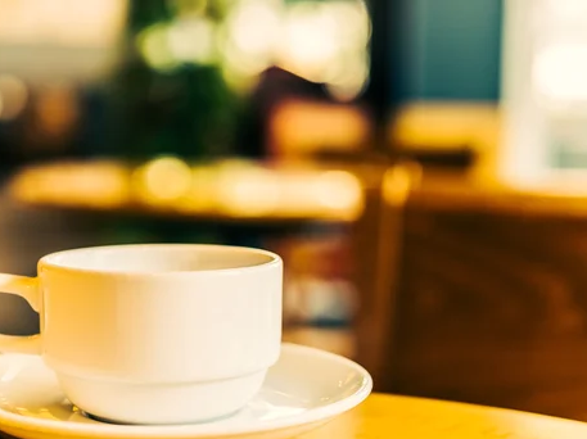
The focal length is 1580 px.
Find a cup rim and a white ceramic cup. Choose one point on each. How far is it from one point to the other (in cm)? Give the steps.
Cup rim: at (163, 274), depth ≈ 53.2 cm
White ceramic cup: at (147, 326), depth ≈ 53.0 cm
Gap across the image ≈ 1.8 cm
Depth gap = 53.2 - 53.0 = 0.2 cm
Straight-line distance = √(gap across the image² + depth gap²) = √(1.8² + 0.2²) = 1.8 cm
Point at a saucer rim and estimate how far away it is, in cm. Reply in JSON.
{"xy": [162, 431], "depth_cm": 51.3}
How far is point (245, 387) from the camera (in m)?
0.560
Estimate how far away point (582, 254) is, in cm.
86.3
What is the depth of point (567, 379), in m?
0.868
